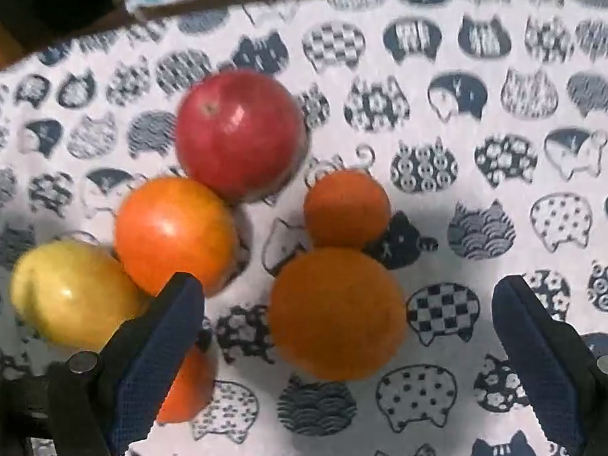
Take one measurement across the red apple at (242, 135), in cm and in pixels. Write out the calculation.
Actual size ≈ 7.2 cm
Edge pixels: (184, 97), (296, 170)
Size in pixels = √((296 - 184)² + (170 - 97)²) = 134 px
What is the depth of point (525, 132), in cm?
24.6
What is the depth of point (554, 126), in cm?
24.6
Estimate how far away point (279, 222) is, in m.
0.233
